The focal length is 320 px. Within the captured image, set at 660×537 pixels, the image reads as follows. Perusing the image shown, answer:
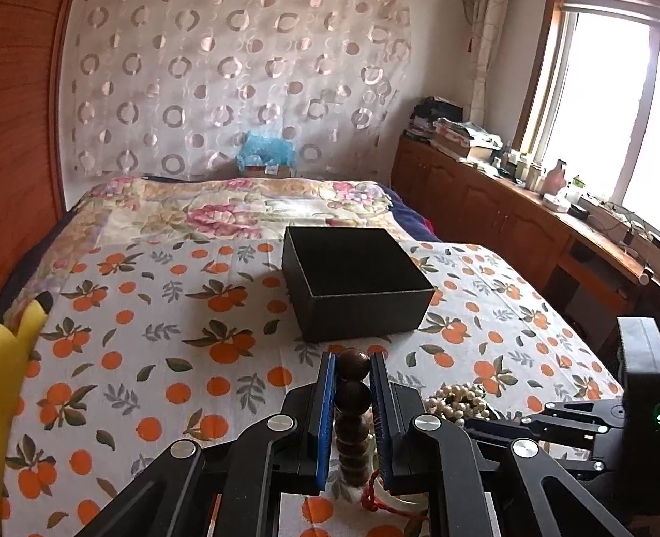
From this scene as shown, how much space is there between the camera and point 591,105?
1.23 metres

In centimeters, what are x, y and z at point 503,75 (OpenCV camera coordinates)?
(116.5, -136.3, 167.6)

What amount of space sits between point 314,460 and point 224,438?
167 mm

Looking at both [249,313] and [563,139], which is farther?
[563,139]

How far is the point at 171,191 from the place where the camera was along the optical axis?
1229 millimetres

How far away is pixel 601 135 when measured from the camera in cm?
121.7

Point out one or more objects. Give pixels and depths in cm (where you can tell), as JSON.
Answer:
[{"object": "brown wooden bead bracelet", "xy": [352, 416]}, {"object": "flowered quilt", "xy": [230, 210], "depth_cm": 117.6}, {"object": "wooden counter", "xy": [535, 219], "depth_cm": 125.7}, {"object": "open black box", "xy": [356, 282], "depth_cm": 39.3}]

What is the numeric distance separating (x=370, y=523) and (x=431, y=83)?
8.362 ft

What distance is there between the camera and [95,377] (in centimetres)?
20.7

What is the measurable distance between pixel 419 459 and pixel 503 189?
1.67 m

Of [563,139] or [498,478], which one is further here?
[563,139]

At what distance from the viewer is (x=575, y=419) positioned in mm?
163

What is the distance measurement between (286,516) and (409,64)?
2464mm

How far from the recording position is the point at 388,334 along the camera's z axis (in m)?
0.32

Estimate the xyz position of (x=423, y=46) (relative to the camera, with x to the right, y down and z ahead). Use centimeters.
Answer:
(64.2, -163.4, 184.1)

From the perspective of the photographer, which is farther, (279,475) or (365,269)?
(365,269)

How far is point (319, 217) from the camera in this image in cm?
124.6

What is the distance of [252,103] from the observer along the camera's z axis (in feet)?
5.96
